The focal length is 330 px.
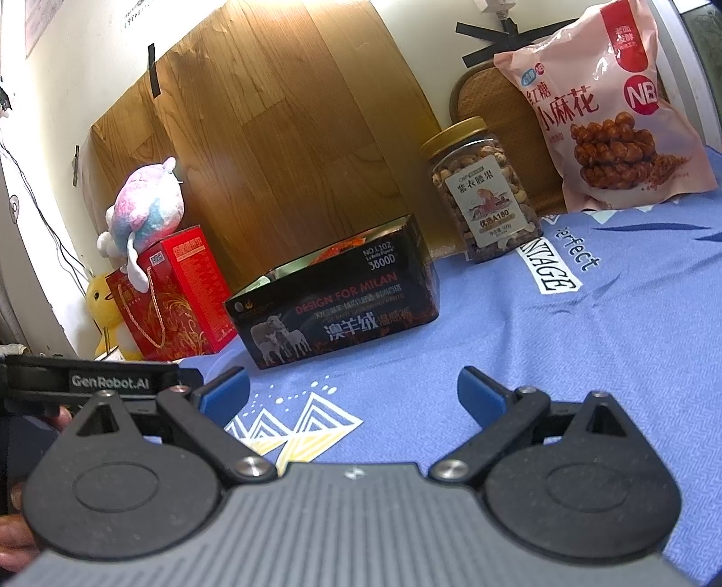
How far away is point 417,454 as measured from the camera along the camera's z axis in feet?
0.50

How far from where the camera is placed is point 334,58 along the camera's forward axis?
0.39 metres

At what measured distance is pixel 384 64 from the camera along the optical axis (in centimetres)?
37.6

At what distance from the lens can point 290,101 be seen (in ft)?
1.40

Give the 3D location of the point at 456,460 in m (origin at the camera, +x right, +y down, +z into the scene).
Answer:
(0.021, 0.034, 0.058)

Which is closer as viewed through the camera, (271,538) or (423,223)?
(271,538)

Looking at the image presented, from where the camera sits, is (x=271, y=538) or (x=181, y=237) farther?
(x=181, y=237)

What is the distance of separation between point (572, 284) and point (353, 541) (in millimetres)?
235

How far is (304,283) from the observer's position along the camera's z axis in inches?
11.72

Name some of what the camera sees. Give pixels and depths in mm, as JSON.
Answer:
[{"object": "pink snack bag", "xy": [608, 113], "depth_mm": 229}, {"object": "nut jar", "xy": [488, 194], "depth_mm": 331}]

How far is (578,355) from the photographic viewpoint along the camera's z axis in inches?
5.84

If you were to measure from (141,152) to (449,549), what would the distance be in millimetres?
711

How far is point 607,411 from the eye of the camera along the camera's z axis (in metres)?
0.07

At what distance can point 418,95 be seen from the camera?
0.38 m

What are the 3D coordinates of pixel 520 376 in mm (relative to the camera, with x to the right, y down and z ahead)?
(87, 45, 154)

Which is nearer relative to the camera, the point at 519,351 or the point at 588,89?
the point at 519,351

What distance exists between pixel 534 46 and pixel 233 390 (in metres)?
0.45

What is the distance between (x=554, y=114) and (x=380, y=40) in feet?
0.81
